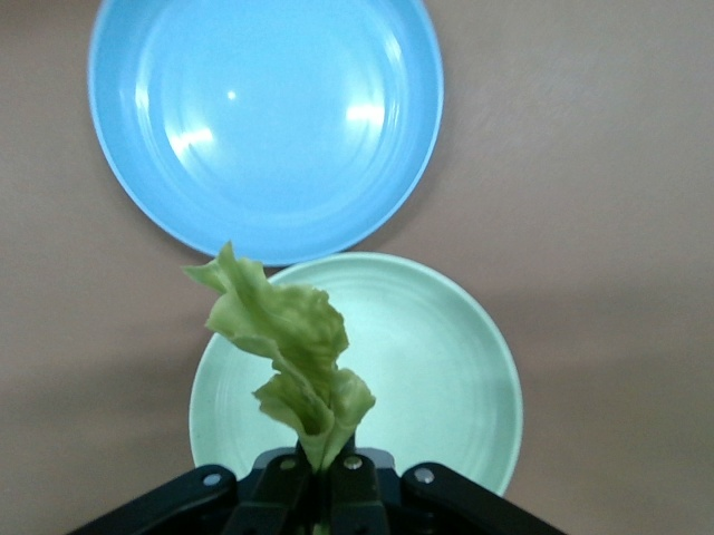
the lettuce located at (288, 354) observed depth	122 mm
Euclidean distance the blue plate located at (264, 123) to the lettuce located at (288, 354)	201 mm
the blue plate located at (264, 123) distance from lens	278 mm
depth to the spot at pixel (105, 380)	289 mm
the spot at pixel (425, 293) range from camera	271 mm
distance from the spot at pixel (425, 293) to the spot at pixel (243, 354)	123 mm
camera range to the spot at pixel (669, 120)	286 mm
